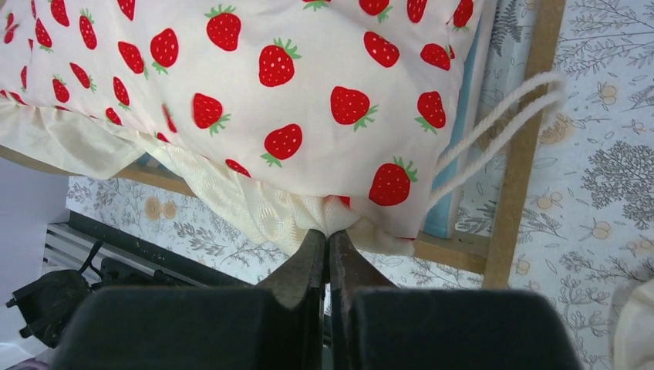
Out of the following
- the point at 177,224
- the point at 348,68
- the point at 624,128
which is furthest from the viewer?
the point at 177,224

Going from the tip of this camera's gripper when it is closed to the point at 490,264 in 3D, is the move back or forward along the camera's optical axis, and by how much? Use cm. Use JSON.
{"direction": "forward", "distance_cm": 3.7}

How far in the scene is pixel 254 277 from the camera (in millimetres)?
442

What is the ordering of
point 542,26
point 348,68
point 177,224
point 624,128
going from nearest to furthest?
point 348,68
point 542,26
point 624,128
point 177,224

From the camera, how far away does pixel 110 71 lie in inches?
7.68

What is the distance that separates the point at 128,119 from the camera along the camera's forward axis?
20.2cm

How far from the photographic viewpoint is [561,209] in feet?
0.964

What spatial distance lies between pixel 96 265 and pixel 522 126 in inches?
26.73

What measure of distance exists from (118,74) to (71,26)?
0.179 feet

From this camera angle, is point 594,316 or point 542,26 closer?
point 542,26

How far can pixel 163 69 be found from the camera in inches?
6.58

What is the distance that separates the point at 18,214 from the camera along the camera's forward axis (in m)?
0.625

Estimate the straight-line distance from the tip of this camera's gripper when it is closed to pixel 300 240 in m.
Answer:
0.014

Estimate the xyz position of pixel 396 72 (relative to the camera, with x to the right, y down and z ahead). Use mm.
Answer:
(29, -51, 145)

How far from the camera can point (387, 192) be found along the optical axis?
15.1 cm

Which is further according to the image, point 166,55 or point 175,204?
point 175,204

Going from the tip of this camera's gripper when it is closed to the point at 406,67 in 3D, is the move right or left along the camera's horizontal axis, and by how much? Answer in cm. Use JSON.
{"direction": "right", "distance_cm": 3.4}

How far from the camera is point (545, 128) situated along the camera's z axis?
0.987 ft

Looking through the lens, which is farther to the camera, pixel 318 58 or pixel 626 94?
pixel 626 94

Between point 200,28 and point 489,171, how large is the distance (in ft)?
0.908

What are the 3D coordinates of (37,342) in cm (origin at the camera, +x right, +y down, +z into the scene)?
(-35.8, 18.8, 40.3)

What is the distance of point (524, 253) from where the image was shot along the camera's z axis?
30.6 cm

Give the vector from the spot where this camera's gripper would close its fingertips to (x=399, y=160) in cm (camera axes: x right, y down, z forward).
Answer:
(3.2, -3.1, 0.0)

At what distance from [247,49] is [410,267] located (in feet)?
0.907

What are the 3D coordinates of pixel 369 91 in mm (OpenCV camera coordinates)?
(17, -42, 145)

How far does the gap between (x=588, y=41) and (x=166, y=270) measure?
603mm

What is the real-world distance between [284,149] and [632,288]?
1.019 feet
